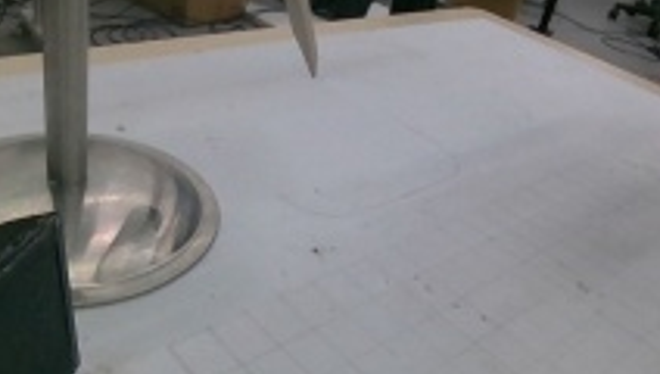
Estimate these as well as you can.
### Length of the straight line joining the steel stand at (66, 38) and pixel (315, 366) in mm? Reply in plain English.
Going straight from the steel stand at (66, 38) to pixel (315, 366) covers 172 millimetres.

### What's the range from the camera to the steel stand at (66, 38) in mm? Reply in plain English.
The depth of the steel stand at (66, 38) is 285 millimetres.

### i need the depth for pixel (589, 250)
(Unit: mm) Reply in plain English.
Measured from the camera, pixel (589, 250) is 399 millimetres away.

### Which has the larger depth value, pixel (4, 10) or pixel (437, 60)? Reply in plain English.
When pixel (4, 10) and pixel (437, 60) are compared by camera distance, the farther is pixel (4, 10).

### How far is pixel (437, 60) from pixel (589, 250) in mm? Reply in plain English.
Pixel (589, 250) lies at a distance from pixel (437, 60) of about 298 millimetres.

